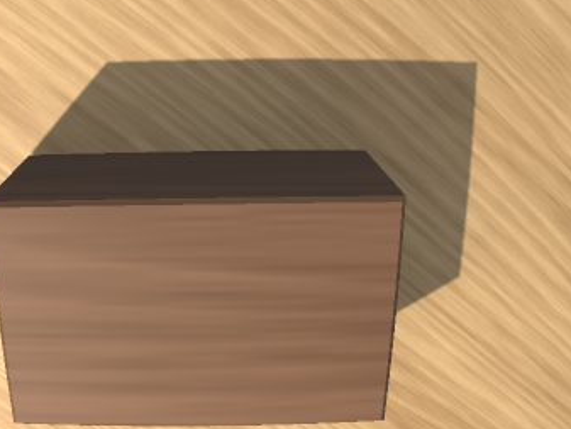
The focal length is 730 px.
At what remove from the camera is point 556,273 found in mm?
218

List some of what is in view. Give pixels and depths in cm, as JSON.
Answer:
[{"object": "block", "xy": [197, 287], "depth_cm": 15.8}]

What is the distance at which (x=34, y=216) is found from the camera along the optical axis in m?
0.149

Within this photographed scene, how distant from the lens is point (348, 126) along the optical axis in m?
0.197

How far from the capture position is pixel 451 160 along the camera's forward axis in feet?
0.667
